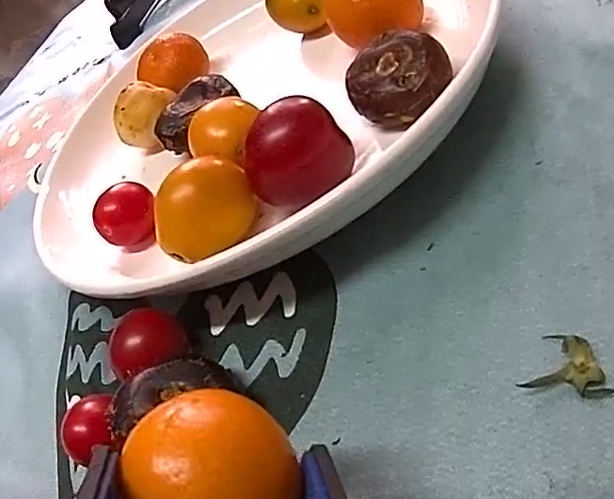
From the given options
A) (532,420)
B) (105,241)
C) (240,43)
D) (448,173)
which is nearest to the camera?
(532,420)

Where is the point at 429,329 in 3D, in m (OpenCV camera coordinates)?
(0.036, 0.023, 0.168)

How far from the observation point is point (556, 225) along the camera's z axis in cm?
16.6

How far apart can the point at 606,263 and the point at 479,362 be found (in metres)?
0.047

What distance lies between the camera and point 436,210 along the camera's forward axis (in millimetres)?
197

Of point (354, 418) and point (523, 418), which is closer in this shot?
point (523, 418)

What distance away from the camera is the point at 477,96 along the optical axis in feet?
0.723

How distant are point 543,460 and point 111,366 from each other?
0.151 meters

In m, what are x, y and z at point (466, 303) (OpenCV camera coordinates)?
(0.048, 0.015, 0.167)

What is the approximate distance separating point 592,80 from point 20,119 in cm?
48.5

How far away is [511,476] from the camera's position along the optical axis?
0.415 ft

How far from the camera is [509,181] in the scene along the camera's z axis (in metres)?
0.187

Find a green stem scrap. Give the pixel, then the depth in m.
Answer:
(567, 366), 0.136 m

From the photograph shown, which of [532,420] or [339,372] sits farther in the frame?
[339,372]

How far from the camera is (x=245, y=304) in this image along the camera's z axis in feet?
0.695

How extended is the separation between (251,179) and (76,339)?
109 millimetres

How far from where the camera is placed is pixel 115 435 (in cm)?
16.7

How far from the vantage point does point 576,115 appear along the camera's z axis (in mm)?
186
